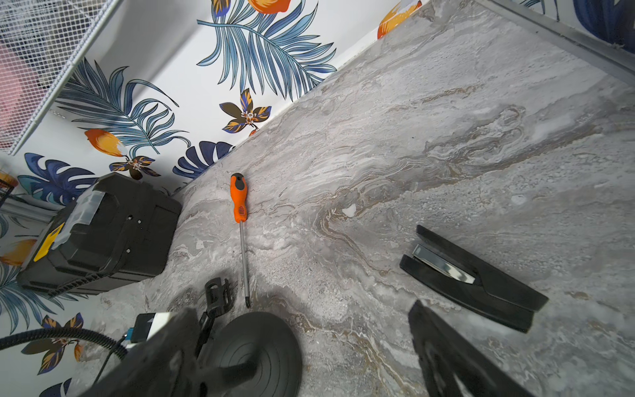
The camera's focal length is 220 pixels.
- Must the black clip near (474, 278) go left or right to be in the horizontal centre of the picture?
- Left.
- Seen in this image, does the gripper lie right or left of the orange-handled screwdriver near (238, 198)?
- Right.
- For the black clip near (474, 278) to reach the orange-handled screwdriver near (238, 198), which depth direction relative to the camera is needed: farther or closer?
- Farther.
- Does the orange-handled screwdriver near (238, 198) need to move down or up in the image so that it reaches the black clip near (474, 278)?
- Down.
